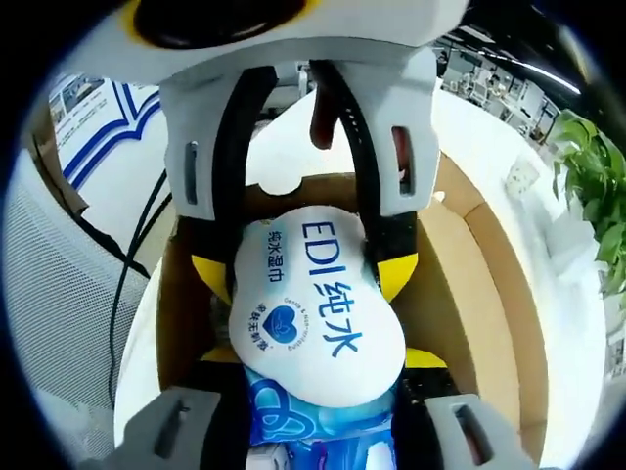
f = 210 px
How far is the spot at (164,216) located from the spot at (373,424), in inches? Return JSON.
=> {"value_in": 72.0}
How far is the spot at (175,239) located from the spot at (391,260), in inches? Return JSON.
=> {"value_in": 5.1}
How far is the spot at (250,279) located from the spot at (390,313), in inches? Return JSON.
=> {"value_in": 2.5}
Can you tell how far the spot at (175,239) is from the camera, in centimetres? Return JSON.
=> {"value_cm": 11.1}
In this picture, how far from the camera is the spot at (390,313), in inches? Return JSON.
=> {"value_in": 3.3}
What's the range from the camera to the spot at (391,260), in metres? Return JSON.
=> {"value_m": 0.088}
